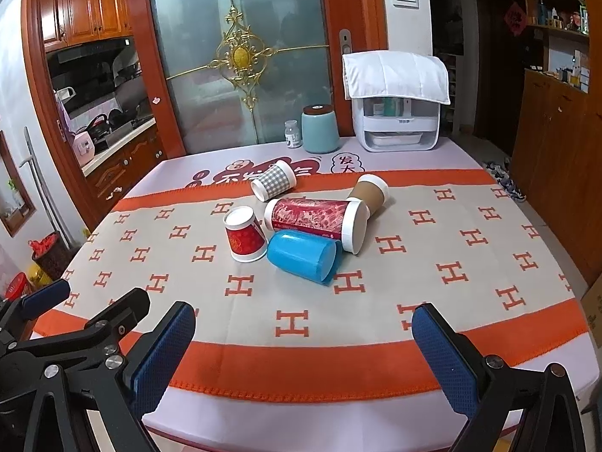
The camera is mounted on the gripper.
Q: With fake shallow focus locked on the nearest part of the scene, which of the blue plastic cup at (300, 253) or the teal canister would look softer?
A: the teal canister
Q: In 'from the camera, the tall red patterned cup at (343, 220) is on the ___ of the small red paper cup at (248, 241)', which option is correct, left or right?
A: right
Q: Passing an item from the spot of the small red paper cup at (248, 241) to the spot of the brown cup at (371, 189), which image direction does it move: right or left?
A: right
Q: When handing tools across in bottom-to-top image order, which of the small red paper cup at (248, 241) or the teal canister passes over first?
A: the small red paper cup
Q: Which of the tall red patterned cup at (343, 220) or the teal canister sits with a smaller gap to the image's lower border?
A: the tall red patterned cup
